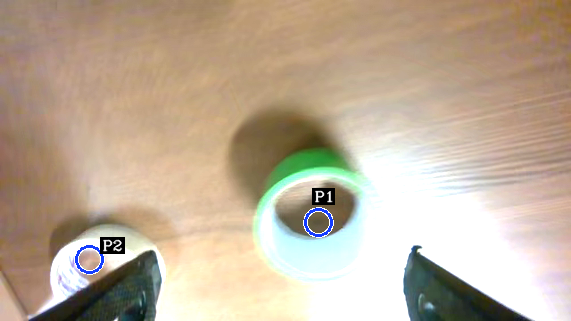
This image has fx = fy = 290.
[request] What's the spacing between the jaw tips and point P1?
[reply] ~16.9 cm
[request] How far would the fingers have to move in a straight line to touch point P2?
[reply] ~26.6 cm
